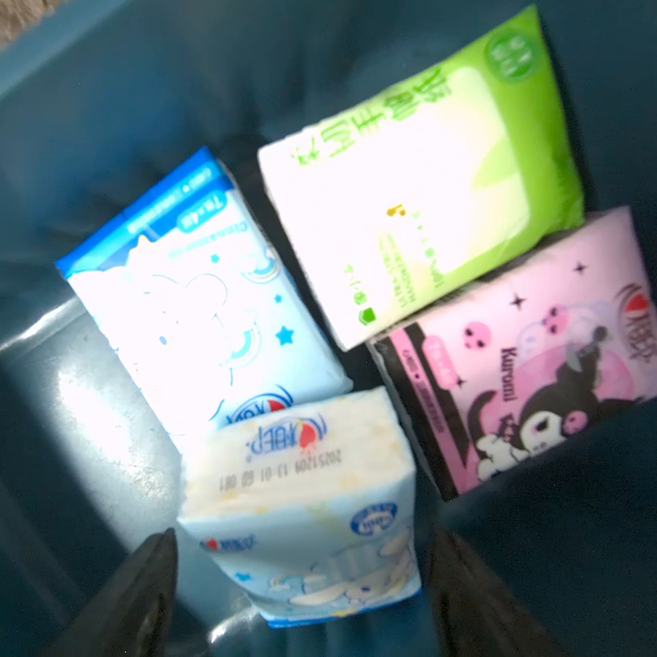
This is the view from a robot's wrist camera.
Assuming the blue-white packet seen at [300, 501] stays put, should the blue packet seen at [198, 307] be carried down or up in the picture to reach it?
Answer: down
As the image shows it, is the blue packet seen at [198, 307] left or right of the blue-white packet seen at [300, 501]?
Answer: left
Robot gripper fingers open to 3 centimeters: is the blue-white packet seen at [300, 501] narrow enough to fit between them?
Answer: no
